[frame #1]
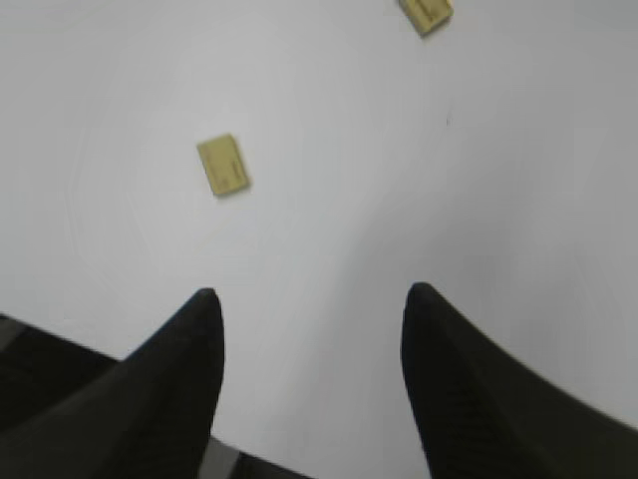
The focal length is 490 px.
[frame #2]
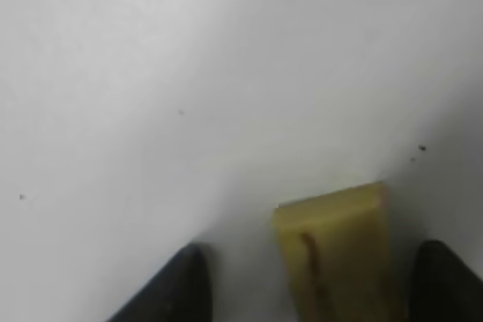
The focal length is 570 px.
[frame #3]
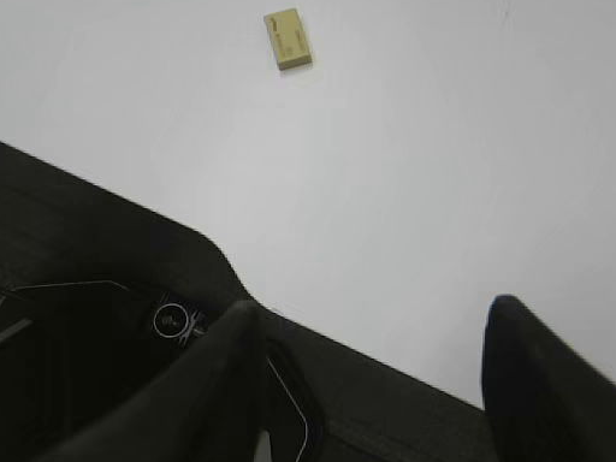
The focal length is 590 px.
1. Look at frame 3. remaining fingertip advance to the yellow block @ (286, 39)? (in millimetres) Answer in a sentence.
The along-axis distance from the fingertips to the yellow block @ (286, 39) works out to 277 millimetres.
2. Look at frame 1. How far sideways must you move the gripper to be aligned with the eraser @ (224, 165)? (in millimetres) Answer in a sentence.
The left-right offset of the eraser @ (224, 165) with respect to the end effector is 49 millimetres left.
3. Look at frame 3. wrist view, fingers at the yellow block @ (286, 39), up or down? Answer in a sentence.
Judging by the wrist camera, the tool tip reaches alignment with the yellow block @ (286, 39) by moving up.
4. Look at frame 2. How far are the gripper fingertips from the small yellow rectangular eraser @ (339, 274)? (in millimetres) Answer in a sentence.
Measured at the fingertips, my distance to the small yellow rectangular eraser @ (339, 274) is 15 millimetres.
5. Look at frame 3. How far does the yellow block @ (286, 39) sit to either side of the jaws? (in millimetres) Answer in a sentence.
The left-right offset of the yellow block @ (286, 39) with respect to the end effector is 50 millimetres left.
